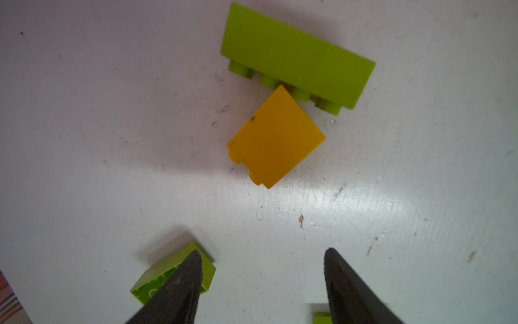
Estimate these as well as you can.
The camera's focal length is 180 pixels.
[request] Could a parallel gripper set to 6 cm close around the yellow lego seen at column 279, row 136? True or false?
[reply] True
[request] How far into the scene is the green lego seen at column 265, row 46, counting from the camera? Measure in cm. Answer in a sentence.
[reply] The green lego seen at column 265, row 46 sits about 7.7 cm away.
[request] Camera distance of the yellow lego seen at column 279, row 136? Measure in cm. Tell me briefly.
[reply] Around 8.9 cm.
